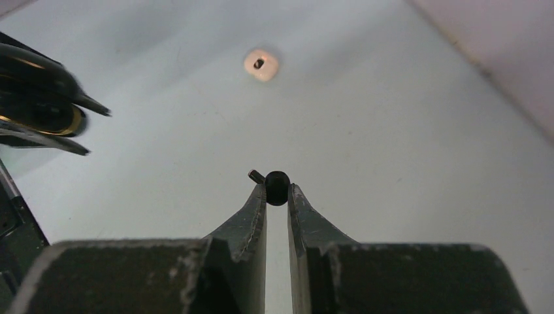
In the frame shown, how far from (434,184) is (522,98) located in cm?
21.8

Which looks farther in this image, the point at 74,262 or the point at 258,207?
the point at 258,207

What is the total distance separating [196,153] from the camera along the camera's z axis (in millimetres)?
434

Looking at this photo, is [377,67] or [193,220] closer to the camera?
[193,220]

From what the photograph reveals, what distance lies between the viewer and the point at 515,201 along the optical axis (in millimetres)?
429

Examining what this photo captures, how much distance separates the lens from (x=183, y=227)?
1.340 feet

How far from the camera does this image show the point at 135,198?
416 mm

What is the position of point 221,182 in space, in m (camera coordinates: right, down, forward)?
(-0.088, 0.036, 0.425)

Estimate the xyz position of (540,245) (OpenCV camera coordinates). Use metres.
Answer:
(0.389, 0.130, 0.415)

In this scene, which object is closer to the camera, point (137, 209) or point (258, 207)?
point (258, 207)

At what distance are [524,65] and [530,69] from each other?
1.1 cm

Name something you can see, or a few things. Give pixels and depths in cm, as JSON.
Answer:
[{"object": "small cream-white earbud", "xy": [261, 65], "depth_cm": 45.3}, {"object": "black earbud", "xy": [277, 188], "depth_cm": 14.5}, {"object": "case", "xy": [46, 114], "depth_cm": 15.9}]

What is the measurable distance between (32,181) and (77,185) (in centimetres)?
6.7

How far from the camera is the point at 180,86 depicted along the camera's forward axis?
0.46 m

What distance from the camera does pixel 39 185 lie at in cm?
41.8

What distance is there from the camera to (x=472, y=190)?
432 millimetres

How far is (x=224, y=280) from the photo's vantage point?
0.05m

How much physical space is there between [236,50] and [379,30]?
0.25 metres
